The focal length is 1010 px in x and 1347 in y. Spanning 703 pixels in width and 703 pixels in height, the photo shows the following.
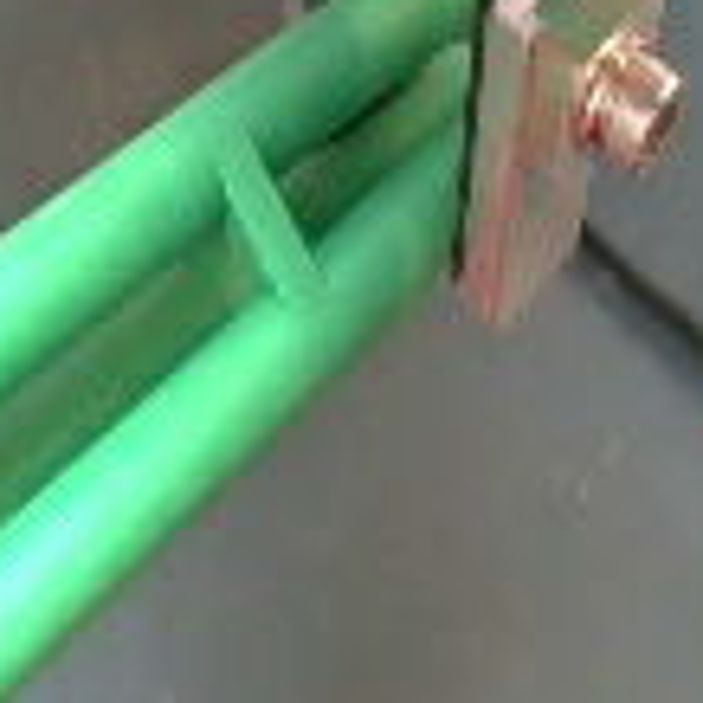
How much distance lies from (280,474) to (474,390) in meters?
0.06

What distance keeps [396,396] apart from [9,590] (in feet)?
0.65

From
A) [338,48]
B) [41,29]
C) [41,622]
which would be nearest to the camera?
[41,622]

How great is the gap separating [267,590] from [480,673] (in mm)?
60

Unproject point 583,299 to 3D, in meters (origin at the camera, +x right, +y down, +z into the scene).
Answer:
(0.075, -0.012, 0.325)

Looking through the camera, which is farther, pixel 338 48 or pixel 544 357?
pixel 544 357

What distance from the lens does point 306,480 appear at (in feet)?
0.96

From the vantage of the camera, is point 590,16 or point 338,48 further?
point 338,48

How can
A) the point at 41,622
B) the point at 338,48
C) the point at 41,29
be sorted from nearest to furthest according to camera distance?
the point at 41,622 < the point at 338,48 < the point at 41,29

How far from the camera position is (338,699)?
0.861 feet

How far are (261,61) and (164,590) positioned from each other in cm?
16.0

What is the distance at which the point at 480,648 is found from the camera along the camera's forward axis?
0.27 metres

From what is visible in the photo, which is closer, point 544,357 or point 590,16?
point 590,16

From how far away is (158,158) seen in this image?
13.1 centimetres

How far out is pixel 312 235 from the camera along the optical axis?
0.15 meters

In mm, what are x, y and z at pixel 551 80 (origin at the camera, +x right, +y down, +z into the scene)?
(24, -24, 119)

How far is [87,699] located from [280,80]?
16.5cm

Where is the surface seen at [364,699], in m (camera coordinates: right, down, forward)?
(0.003, 0.068, 0.263)

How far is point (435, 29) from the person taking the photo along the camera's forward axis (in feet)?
0.51

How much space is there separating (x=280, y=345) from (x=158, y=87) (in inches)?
7.90

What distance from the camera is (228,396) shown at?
127 mm

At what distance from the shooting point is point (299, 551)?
281mm

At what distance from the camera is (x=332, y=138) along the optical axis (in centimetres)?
15.2
